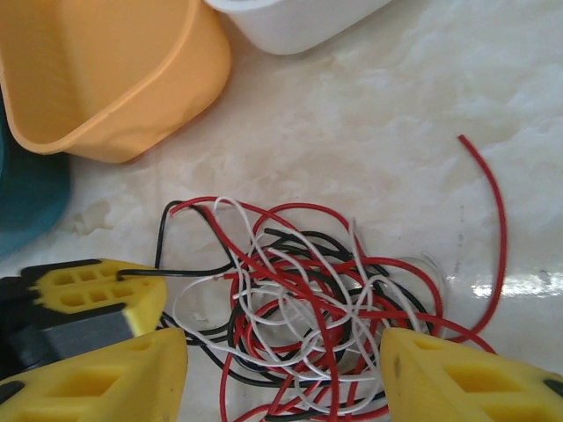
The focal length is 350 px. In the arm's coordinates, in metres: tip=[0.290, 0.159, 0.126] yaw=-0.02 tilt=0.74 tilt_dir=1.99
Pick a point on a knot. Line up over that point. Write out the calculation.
Knot: pixel (308, 290)
Spot straight below the gripper: (351, 316)
Error right in the picture ≈ -0.025 m
Error up in the picture ≈ 0.013 m
Picture right, in the arm's axes = (cos(yaw), sin(yaw)) = (cos(-0.02), sin(-0.02)) = (1.000, -0.020)
Picture up, in the arm's axes = (-sin(yaw), cos(yaw)) = (0.020, 1.000)
Move = error right × picture right + error up × picture up = -0.025 × (1.000, -0.020) + 0.013 × (0.020, 1.000) = (-0.025, 0.013) m
New position = tip + move = (0.290, 0.159) + (-0.025, 0.013) = (0.265, 0.172) m
Distance to move = √((-0.025)² + 0.013²) = 0.028 m
Lined up before moving (within 0.02 m)? 0.028 ≥ 0.02, so no
